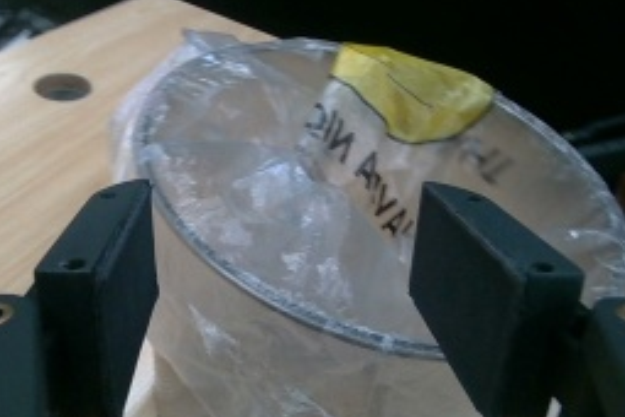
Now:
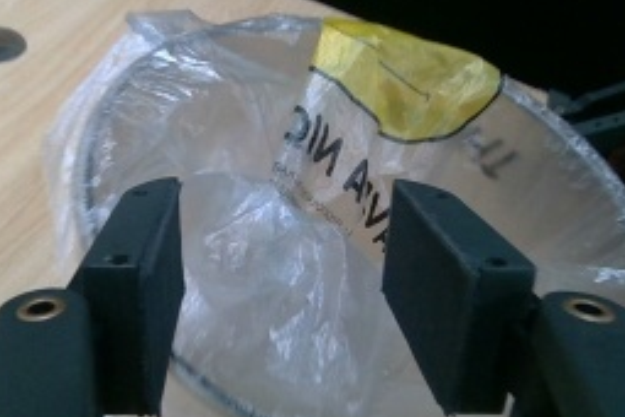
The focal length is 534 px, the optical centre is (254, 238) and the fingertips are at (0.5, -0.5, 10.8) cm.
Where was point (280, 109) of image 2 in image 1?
[302, 110]
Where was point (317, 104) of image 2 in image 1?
[334, 103]
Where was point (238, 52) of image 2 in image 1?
[271, 65]
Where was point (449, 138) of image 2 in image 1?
[449, 142]
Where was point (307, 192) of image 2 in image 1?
[323, 174]
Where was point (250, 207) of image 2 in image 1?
[272, 164]
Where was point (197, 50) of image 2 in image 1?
[237, 58]
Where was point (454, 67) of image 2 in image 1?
[454, 84]
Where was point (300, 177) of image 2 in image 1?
[317, 158]
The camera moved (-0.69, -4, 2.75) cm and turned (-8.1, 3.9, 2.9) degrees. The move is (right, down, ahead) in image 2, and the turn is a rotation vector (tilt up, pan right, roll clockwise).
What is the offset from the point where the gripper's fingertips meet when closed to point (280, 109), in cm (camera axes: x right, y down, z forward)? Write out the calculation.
Same point in image 1: (302, 110)
Lens distortion: small
Without the rotation = (302, 110) rotated by (8.1, -3.9, -2.9) degrees = (258, 26)
Parallax in y = 26 - 109 = -83 px
Pixels from centre = 26 - 238 = -212 px
Depth = (focal length * move down - pixels from centre * move ahead) / parallax = (534 * (-4) - (-212) * 2.75) / (-83) = (-2136 - (-583)) / (-83) = -1553 / (-83) = 18.7 cm
Right of the camera = (x - centre x) * depth / focal length = (280 - 254) * 18.7 / 534 = 0.9 cm
Down from the camera = (y - centre y) * depth / focal length = (109 - 238) * 18.7 / 534 = -4.5 cm
Offset = (right, down, depth) - fingertips = (0.9, -4.5, 18.7) - (0.5, -0.5, 10.8) = (0.4, -4.0, 7.9) cm
Between the fingers? no
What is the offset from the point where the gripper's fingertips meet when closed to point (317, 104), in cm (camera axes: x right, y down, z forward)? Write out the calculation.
Same point in image 1: (334, 103)
Lens distortion: small
Without the rotation = (334, 103) rotated by (8.1, -3.9, -2.9) degrees = (291, 17)
Parallax in y = 17 - 104 = -87 px
Pixels from centre = 17 - 238 = -221 px
Depth = (focal length * move down - pixels from centre * move ahead) / parallax = (534 * (-4) - (-221) * 2.75) / (-87) = (-2136 - (-607.75)) / (-87) = -1528.25 / (-87) = 17.6 cm
Right of the camera = (x - centre x) * depth / focal length = (317 - 254) * 17.6 / 534 = 2.1 cm
Down from the camera = (y - centre y) * depth / focal length = (104 - 238) * 17.6 / 534 = -4.4 cm
Offset = (right, down, depth) - fingertips = (2.1, -4.4, 17.6) - (0.5, -0.5, 10.8) = (1.6, -3.9, 6.8) cm
Between the fingers? no
